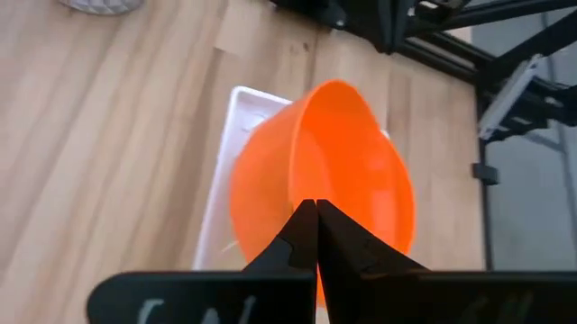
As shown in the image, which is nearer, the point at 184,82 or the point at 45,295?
the point at 45,295

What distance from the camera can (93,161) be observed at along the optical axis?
312mm

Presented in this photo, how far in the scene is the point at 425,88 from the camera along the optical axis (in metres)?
0.51

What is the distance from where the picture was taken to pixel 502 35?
21.83 inches

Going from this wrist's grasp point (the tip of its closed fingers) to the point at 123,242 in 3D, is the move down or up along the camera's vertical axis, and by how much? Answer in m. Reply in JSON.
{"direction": "down", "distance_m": 0.062}

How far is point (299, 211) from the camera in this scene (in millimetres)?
93

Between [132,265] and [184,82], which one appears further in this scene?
[184,82]

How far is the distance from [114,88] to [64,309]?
235 mm

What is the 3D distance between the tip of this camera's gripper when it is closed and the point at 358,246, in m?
0.04

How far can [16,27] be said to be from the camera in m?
0.32

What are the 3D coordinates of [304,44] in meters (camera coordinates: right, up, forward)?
(0.021, 0.186, 0.449)

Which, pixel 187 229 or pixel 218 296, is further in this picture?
pixel 187 229

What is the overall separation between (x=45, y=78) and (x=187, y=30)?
173mm

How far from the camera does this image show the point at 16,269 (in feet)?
0.88

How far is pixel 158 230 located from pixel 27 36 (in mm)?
262

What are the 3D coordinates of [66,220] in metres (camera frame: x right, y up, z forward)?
(-0.226, -0.056, 0.290)

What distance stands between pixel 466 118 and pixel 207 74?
1.501 ft

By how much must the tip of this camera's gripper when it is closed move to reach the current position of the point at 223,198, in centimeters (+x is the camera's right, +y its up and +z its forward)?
(-5.7, -0.4, 9.2)

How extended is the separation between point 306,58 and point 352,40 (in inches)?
3.90

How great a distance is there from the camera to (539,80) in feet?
2.00

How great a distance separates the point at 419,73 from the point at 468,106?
11.7 cm

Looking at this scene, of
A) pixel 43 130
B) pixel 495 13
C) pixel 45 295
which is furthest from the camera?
pixel 495 13

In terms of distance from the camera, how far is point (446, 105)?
0.52 meters

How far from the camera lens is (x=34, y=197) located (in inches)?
11.27

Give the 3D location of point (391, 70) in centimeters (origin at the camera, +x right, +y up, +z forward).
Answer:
(17.3, 16.2, 49.8)

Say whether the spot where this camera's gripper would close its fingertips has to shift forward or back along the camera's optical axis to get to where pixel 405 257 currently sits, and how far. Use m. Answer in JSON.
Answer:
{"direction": "back", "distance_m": 0.045}

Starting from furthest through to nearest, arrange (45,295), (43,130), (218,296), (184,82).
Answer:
(184,82)
(43,130)
(45,295)
(218,296)
